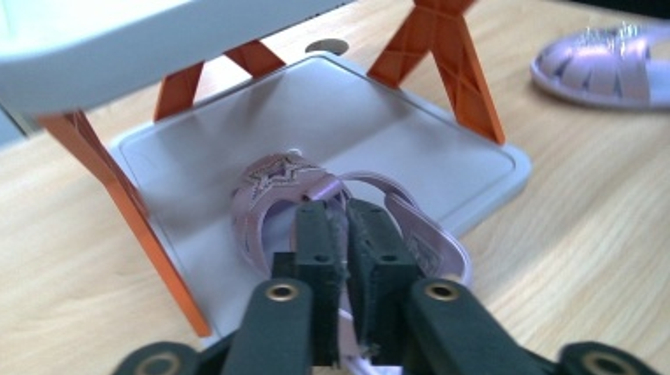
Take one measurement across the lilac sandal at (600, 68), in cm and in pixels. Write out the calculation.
True size: about 5.8 cm
Edges: (600, 30), (600, 106)
Size in pixels = 106 - 30 = 76 px
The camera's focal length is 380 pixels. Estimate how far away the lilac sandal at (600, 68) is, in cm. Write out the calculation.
Distance from the camera = focal length * true size / size in pixels = 380 * 5.8 / 76 = 29.0 cm
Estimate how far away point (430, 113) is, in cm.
30.4
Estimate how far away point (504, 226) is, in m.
0.235
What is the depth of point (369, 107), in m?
0.325
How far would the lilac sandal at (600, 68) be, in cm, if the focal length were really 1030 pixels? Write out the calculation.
Distance from the camera = focal length * true size / size in pixels = 1030 * 5.8 / 76 = 78.6 cm
